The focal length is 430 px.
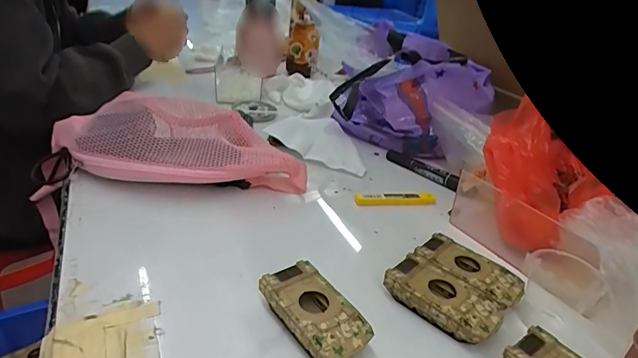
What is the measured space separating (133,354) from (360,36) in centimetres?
60.5

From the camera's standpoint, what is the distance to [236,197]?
20.15 inches

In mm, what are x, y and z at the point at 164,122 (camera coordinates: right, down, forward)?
(-184, -68, 508)

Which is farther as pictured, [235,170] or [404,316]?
[235,170]

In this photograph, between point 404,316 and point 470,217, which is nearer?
point 404,316

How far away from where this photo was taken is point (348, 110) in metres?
0.67

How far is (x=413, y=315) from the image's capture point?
37.6cm

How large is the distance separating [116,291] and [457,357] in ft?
0.94

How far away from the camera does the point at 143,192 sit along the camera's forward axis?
1.629 ft

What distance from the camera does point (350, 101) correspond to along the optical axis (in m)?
0.67

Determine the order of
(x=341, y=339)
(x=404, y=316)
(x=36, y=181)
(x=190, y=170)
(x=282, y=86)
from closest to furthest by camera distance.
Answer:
(x=341, y=339) < (x=404, y=316) < (x=190, y=170) < (x=36, y=181) < (x=282, y=86)

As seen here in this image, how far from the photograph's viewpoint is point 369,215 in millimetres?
509

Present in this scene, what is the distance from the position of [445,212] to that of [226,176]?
0.27 m

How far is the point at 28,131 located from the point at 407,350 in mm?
641

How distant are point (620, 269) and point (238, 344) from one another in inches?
11.98

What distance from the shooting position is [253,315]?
1.148 feet

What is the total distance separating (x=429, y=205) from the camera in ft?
1.74

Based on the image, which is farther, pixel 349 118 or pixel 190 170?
pixel 349 118

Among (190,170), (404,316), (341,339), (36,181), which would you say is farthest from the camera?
(36,181)

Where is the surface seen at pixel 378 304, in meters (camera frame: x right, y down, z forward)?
(0.054, 0.114, 0.387)

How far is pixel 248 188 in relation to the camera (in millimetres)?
528

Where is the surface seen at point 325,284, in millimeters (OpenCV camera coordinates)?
(6, 90, 363)

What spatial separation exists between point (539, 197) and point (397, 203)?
6.75 inches
